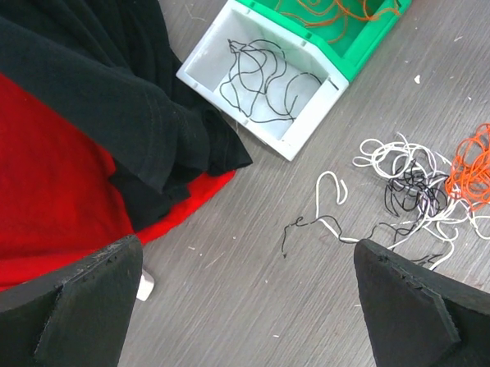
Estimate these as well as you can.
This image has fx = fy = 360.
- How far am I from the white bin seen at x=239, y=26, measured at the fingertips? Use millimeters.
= 397
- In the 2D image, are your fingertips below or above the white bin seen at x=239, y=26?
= below
